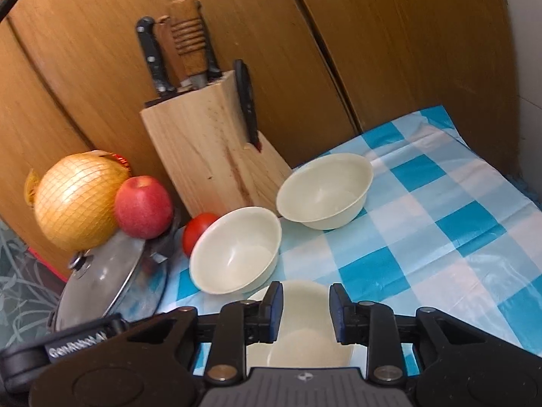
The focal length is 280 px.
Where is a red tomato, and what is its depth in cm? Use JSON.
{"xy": [198, 224], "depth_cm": 34.8}
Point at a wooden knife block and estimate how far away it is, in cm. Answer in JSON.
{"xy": [219, 173], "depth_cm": 33.8}
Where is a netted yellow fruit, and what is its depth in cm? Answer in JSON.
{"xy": [74, 197], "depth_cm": 27.6}
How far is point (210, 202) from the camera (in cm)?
36.9
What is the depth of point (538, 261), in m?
0.185
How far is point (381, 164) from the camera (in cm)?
37.2
